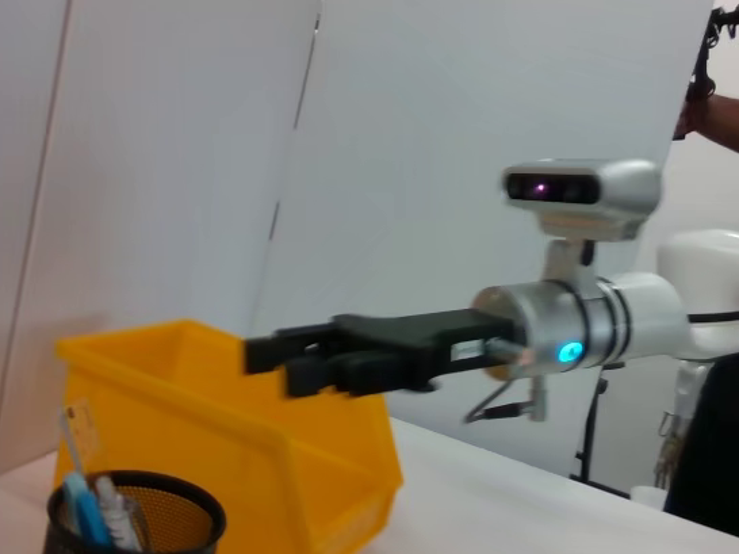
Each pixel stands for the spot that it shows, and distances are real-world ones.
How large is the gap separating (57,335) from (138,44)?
0.751 feet

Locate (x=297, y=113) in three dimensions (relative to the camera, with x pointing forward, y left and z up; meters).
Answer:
(0.942, 0.082, 0.186)

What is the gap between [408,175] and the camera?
3.032 feet

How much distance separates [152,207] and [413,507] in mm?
342

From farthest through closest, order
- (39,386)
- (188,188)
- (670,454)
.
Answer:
(670,454)
(188,188)
(39,386)

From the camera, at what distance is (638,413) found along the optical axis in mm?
2619

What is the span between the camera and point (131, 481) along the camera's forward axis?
43.0 centimetres

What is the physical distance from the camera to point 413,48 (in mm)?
905

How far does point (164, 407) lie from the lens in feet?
1.710

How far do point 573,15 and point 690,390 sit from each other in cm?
178.3

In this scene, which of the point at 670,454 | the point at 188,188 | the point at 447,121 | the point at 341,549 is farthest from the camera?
the point at 670,454

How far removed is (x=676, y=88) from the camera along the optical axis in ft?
2.789

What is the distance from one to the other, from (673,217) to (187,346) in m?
2.180

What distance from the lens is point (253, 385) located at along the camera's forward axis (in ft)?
2.114

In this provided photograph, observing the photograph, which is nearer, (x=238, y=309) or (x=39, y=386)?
(x=39, y=386)

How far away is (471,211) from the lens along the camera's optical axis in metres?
0.912

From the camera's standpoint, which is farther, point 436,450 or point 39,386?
point 436,450

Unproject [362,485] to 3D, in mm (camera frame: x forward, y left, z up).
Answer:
(607, 5, -154)

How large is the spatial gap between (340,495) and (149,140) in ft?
1.061

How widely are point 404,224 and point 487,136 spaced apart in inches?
5.27

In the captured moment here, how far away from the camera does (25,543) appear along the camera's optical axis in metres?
0.532

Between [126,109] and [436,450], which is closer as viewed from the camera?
[126,109]

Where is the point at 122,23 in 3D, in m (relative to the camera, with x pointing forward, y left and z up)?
(0.605, 0.178, 0.183)
